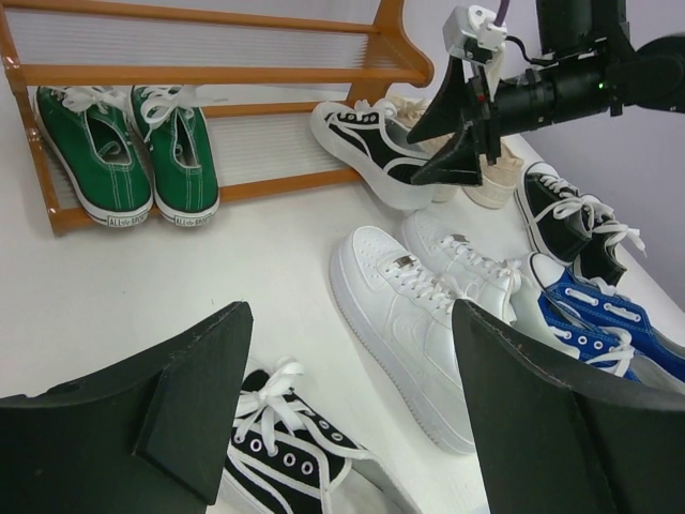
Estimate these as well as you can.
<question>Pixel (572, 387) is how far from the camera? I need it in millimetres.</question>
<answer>73 mm</answer>
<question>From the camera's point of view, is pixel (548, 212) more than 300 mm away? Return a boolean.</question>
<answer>true</answer>
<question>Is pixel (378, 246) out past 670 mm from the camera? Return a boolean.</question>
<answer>false</answer>
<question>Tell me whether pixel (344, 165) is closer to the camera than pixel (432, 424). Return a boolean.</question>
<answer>false</answer>
